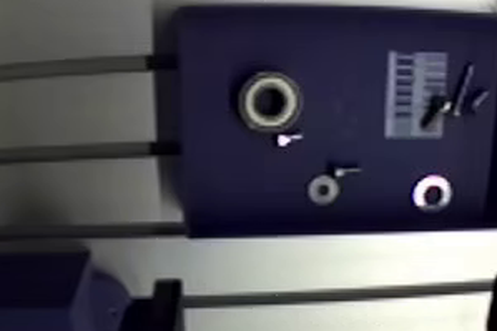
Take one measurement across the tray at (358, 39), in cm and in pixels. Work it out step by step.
True span ≈ 13.2 cm
Opposite edges: (353, 7), (353, 233)
Span in the image = 233 - 7 = 226 px
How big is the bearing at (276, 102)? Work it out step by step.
True span ≈ 3.4 cm
Opposite edges: (238, 102), (301, 102)
Span in the image = 301 - 238 = 63 px
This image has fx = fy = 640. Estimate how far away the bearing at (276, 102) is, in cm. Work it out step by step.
Distance = focal length * true span / span in the image = 640 * 3.4 / 63 = 34.5 cm
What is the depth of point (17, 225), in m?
0.382
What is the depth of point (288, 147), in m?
0.360
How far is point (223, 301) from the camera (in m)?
0.408
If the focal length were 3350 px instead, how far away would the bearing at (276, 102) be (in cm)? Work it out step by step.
Distance = focal length * true span / span in the image = 3350 * 3.4 / 63 = 180.8 cm
